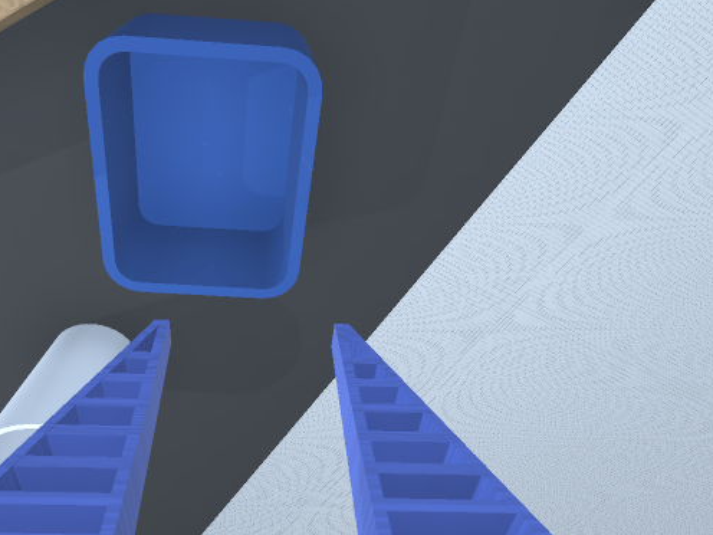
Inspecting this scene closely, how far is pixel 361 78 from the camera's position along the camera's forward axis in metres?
0.26

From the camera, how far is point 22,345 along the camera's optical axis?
1.009 ft

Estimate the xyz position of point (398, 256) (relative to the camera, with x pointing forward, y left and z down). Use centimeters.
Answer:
(31.6, -2.2, -0.7)

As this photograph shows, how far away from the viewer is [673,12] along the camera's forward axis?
46.99 inches

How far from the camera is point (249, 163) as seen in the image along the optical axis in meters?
0.27

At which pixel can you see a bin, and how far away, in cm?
[203,153], 25.8 cm

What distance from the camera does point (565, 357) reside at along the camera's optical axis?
1.71m

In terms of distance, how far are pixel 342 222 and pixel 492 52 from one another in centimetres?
11.0

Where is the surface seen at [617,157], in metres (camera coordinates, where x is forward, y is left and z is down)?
(1.360, -0.594, -0.260)

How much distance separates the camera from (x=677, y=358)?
1.78 m

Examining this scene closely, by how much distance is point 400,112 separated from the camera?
268 millimetres

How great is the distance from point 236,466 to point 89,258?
0.689 ft

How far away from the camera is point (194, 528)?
0.44 meters
